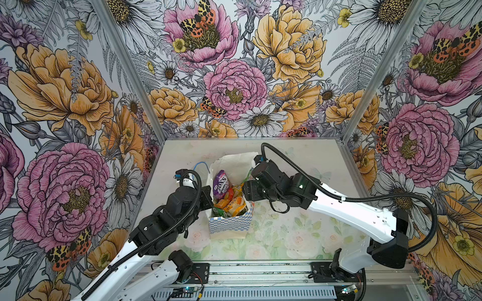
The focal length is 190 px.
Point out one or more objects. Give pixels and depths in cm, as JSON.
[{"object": "small orange snack packet", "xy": [222, 204], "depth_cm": 80.5}, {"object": "small red orange packet", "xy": [231, 194], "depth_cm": 83.2}, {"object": "purple candy bag", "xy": [221, 185], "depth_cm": 88.1}]
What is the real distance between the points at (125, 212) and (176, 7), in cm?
89.6
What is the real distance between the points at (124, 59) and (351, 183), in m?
1.264
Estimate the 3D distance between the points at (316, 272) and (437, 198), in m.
0.514
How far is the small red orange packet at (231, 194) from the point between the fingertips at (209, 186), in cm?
16.8
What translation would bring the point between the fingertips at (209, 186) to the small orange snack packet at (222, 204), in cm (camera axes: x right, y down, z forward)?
3.2, 9.2, 11.7
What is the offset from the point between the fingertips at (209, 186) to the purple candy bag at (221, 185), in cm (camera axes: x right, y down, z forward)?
1.9, 2.6, 19.4
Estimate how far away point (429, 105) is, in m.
0.708
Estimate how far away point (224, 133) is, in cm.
124.8
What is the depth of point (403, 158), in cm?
82.6
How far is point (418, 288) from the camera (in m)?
0.742
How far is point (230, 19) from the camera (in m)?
0.776
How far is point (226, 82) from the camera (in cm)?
97.5
